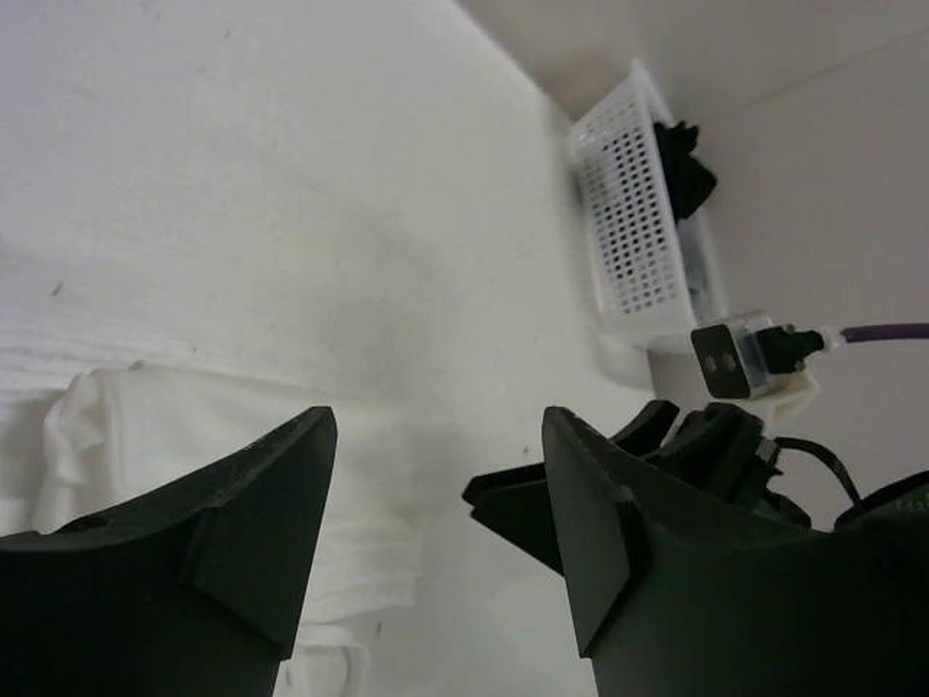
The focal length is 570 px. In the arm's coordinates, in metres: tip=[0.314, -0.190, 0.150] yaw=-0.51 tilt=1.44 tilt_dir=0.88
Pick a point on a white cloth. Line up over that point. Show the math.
White cloth: at (127, 431)
Going straight down, the gripper lands at: (171, 490)
Gap right in the image ≈ -0.033 m
Gap up in the image ≈ 0.009 m
Image right, in the arm's axes = (cos(yaw), sin(yaw)) = (cos(-0.51), sin(-0.51)) = (0.873, -0.488)
Image up, in the arm's axes = (-sin(yaw), cos(yaw)) = (0.488, 0.873)
Move = gap right · image right + gap up · image up = -0.033 · (0.873, -0.488) + 0.009 · (0.488, 0.873) = (-0.024, 0.024) m
New position = tip + move = (0.314, -0.190) + (-0.024, 0.024) = (0.290, -0.166) m
Distance to move = √((-0.024)² + 0.024²) = 0.034 m
Already lined up (within 0.02 m)? 0.034 ≥ 0.02, so no
